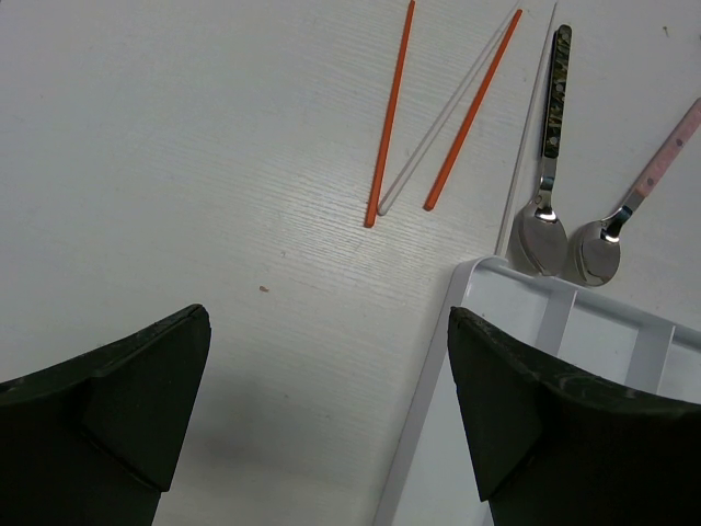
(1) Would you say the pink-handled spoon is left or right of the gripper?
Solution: Right
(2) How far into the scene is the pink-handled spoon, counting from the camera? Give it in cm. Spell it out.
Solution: Thirty-three centimetres
